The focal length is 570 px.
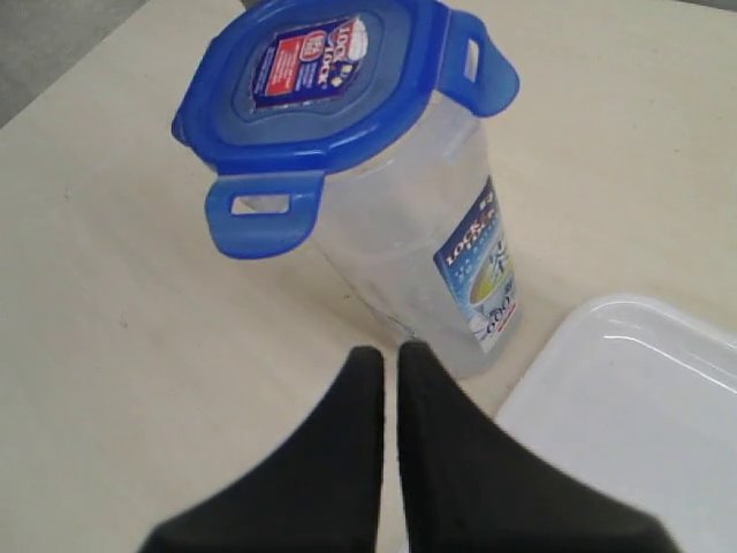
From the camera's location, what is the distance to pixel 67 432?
365mm

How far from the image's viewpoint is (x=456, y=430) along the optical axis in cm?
8.0

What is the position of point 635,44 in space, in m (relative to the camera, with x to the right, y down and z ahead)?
(0.179, -0.141, 0.384)

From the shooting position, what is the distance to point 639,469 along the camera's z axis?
24.4cm

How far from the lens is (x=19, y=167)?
22.84 inches

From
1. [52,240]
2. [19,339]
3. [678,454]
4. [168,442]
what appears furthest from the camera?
[52,240]

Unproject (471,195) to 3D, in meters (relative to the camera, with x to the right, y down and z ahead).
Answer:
(0.035, -0.020, 0.193)

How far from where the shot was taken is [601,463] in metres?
0.250

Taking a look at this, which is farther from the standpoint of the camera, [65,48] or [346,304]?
[65,48]

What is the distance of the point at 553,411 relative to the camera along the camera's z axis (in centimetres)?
26.9

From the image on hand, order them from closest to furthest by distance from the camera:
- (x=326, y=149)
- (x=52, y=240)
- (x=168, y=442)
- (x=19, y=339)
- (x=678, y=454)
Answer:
(x=326, y=149), (x=678, y=454), (x=168, y=442), (x=19, y=339), (x=52, y=240)

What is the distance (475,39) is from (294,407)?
227 millimetres

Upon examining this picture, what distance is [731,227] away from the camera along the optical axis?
11.43 inches

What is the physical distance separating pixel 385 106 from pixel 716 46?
1.034 feet

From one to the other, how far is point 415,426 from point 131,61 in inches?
25.43

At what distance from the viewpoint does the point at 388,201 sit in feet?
0.545

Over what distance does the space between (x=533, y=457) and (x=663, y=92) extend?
1.141 feet

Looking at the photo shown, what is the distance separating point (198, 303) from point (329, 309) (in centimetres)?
10.1

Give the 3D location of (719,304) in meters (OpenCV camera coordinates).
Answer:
(0.166, 0.023, 0.271)

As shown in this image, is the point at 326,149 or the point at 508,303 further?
the point at 508,303

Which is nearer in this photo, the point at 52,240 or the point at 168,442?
the point at 168,442

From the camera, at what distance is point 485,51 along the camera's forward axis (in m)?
0.160

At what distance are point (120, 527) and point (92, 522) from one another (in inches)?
0.81
